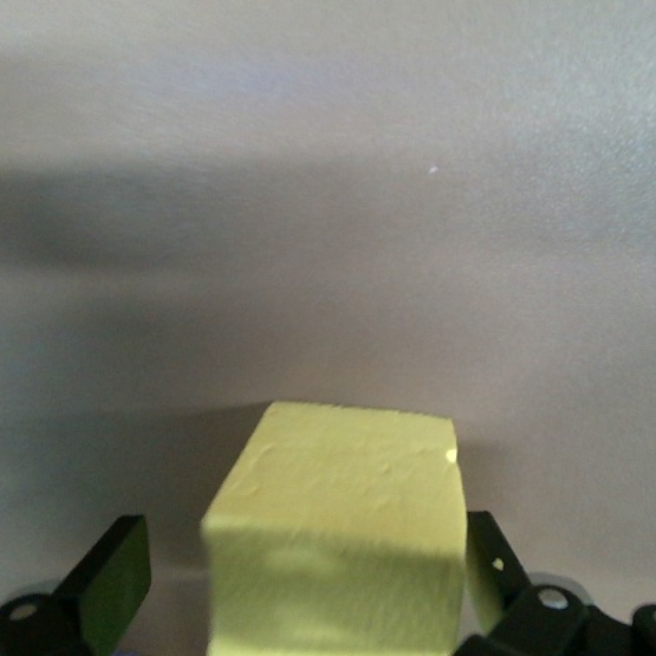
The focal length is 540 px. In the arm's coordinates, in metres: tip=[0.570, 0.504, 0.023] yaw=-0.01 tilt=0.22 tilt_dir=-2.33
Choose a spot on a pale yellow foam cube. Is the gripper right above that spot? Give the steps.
Pale yellow foam cube: at (334, 523)
Spot straight below the gripper: (307, 520)
Offset right in the image ≈ 0.015 m
Offset up in the image ≈ 0.027 m
Image right, in the arm's axes = (cos(yaw), sin(yaw)) = (cos(-0.01), sin(-0.01)) = (1.000, -0.010)
Image up, in the arm's axes = (-sin(yaw), cos(yaw)) = (0.010, 1.000)
Move = offset right × image right + offset up × image up = 0.015 × (1.000, -0.010) + 0.027 × (0.010, 1.000) = (0.015, 0.027) m
Target = tip + move = (0.570, 0.504) + (0.015, 0.027) = (0.585, 0.531) m
Length of the move = √(0.015² + 0.027²) = 0.031 m
Lined up (within 0.02 m)? 0.031 ≥ 0.02, so no
